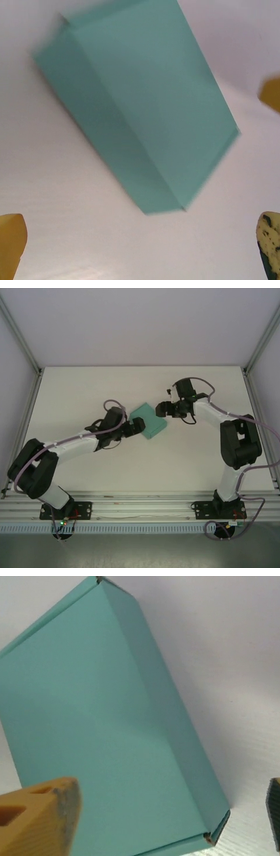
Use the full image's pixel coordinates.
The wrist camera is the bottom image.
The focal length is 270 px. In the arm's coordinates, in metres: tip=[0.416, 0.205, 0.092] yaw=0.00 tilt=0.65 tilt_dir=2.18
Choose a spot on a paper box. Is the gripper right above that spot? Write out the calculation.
Paper box: pixel (89, 734)
Where the gripper would land: (221, 758)
Offset right in the image ≈ -0.061 m
Offset up in the image ≈ 0.017 m
Image right, in the arm's axes = (cos(yaw), sin(yaw)) = (cos(0.00), sin(0.00)) = (1.000, 0.000)
Image up, in the arm's axes = (-sin(yaw), cos(yaw)) = (0.000, 1.000)
Move = offset right × image right + offset up × image up = -0.061 × (1.000, 0.000) + 0.017 × (0.000, 1.000) = (-0.061, 0.017) m
Target = tip + move = (0.416, 0.205) + (-0.061, 0.017) = (0.355, 0.222) m
Length of the move = √((-0.061)² + 0.017²) = 0.063 m
Lined up (within 0.02 m)? 0.063 ≥ 0.02, so no
